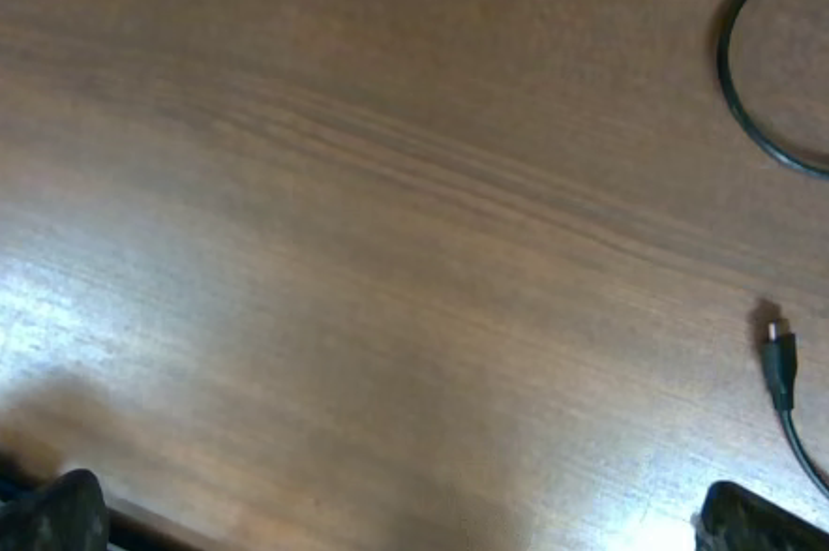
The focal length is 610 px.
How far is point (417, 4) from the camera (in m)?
0.36
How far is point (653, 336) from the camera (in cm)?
36.0
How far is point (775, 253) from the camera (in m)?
0.34
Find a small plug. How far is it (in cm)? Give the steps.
Pixel: (777, 351)
Edges: (778, 321), (778, 411)
Span in the image = 411 - 321 = 90 px
True span ~ 5.1 cm
Depth = focal length * true span / span in the image = 610 * 5.1 / 90 = 34.6 cm
